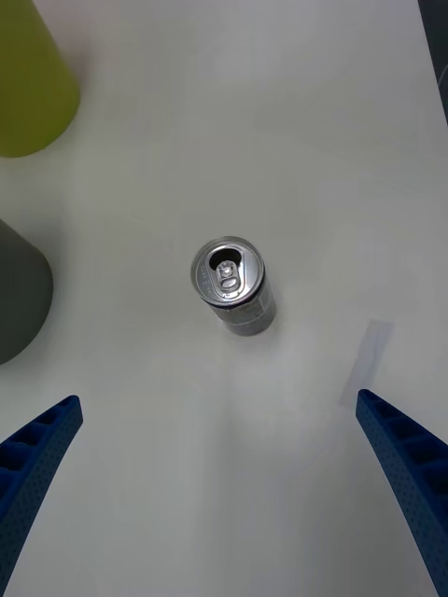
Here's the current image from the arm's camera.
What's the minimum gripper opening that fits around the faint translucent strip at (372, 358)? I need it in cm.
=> approx. 1.9 cm
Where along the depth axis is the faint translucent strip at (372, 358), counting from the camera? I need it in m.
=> approx. 0.316 m
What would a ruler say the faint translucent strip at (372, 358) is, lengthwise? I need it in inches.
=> approx. 3.2 in
